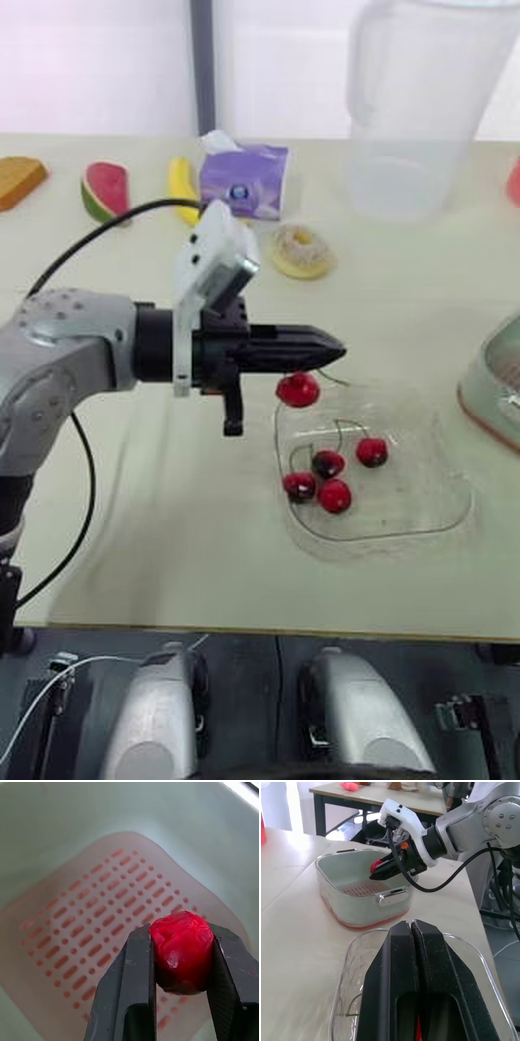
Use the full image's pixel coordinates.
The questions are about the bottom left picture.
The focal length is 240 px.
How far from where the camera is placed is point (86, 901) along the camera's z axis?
0.157m

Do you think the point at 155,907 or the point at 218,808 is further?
the point at 155,907

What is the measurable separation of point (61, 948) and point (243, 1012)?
4.54 inches

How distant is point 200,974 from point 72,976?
0.090 m

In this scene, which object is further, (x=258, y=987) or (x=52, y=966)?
(x=52, y=966)

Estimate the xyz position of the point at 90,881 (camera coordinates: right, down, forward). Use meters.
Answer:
(-0.025, -0.020, 0.159)

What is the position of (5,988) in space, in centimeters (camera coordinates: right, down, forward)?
(-6.9, 4.3, 14.3)

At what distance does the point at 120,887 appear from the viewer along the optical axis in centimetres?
15.8

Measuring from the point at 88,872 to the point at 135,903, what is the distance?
37mm

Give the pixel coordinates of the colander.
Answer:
(75,935)

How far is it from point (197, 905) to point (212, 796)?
0.215ft

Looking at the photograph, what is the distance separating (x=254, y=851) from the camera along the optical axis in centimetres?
11.1

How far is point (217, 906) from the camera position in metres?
0.149

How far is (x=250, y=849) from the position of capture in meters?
0.112

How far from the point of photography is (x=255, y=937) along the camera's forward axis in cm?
13.6

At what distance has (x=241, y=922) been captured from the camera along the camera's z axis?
5.58 inches

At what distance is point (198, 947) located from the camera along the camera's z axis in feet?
0.235
